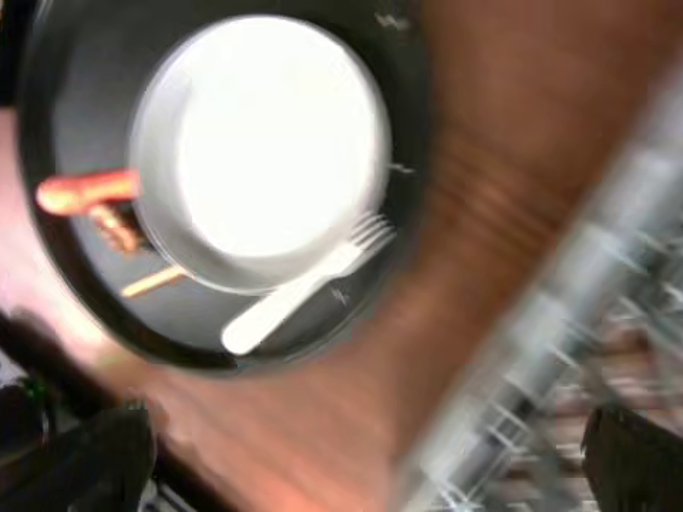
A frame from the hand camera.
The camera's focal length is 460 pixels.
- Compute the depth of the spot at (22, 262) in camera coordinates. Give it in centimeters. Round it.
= 47
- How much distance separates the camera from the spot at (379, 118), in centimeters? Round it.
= 31
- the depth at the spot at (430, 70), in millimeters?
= 295
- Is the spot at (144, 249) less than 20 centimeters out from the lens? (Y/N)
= N
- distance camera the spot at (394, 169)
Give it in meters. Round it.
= 0.31
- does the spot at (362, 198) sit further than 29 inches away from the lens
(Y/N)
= N
